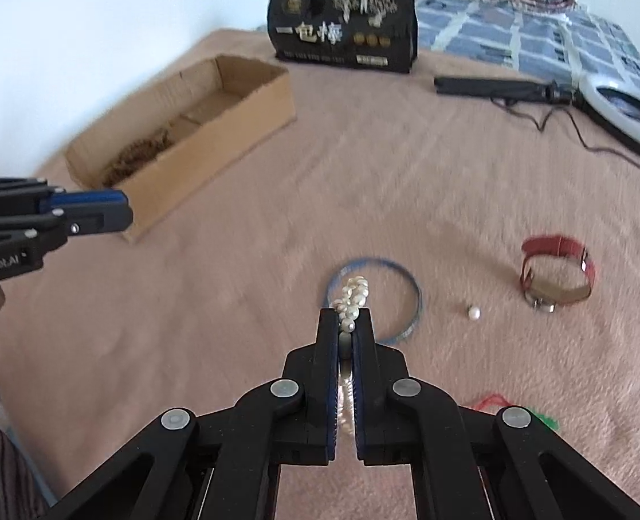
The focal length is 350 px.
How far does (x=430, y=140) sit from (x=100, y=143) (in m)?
0.401

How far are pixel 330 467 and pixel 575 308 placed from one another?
209 millimetres

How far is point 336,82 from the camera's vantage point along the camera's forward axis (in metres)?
0.452

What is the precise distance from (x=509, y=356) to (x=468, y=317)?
41mm

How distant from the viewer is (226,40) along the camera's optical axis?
0.600 meters

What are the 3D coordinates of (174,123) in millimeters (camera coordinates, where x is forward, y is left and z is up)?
(425, 201, 180)

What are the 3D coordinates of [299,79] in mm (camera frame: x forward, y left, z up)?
(469, 33, 263)

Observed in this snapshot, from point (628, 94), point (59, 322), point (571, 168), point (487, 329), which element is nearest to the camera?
point (487, 329)

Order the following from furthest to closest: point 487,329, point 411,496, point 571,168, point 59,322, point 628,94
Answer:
1. point 628,94
2. point 571,168
3. point 59,322
4. point 487,329
5. point 411,496

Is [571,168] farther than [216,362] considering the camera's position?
Yes

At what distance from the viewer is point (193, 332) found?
250 mm

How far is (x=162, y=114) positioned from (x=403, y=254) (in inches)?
14.56

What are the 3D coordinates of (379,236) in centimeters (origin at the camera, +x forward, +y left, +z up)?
(28.2, -4.7, 1.9)

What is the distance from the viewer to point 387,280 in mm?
258

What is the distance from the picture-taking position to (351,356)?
0.340ft

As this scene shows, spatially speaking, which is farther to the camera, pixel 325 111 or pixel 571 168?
pixel 325 111

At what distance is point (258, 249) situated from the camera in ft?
0.944

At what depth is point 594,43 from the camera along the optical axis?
603 millimetres

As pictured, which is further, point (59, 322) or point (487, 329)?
point (59, 322)

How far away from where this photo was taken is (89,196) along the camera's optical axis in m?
0.178

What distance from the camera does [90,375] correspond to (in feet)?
0.768

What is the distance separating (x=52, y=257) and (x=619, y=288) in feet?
1.840

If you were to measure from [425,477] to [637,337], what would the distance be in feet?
0.878
